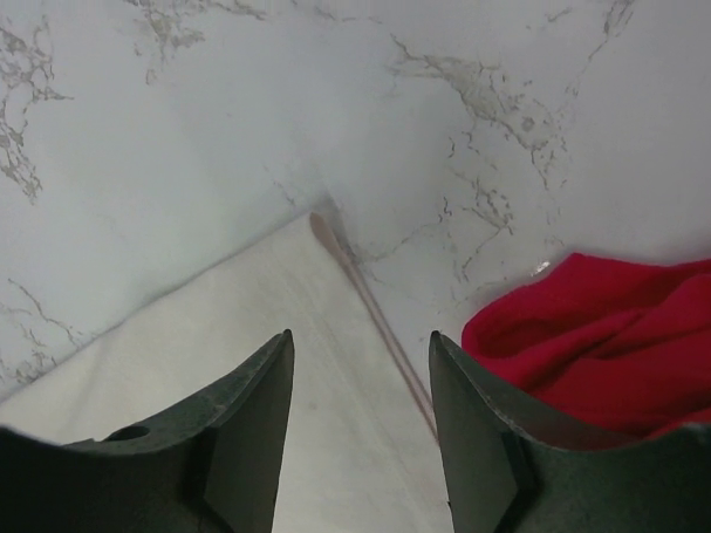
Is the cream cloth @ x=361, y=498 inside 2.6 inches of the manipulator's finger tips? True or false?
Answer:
False
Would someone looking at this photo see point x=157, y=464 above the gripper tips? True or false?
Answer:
False
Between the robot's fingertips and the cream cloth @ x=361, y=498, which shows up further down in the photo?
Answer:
The cream cloth @ x=361, y=498
